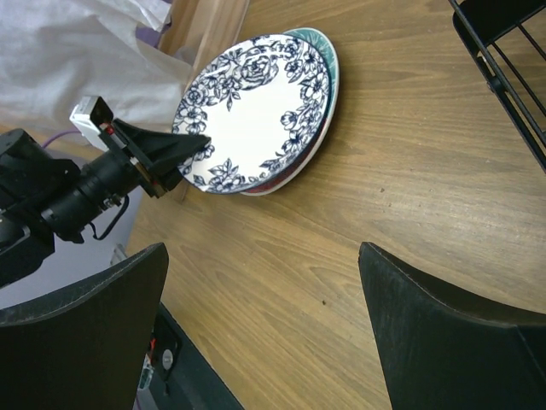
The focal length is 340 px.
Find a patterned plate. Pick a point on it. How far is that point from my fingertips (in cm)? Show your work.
Where the fingertips would meet: pixel (261, 251), depth ≈ 14.9 cm
Patterned plate: pixel (260, 97), depth ≈ 42.6 cm
Forward = object depth − fingertip depth = 42.6 − 14.9 = 27.7 cm
Right of the fingertips ≈ -1.3 cm
Down from the fingertips ≈ -15.8 cm
Straight-line distance = √(forward² + right² + down²) = √(27.7² + (-1.3)² + (-15.8)²) = 31.9 cm
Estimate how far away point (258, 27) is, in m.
0.53
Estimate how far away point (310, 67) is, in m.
0.38
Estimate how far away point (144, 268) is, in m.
0.12
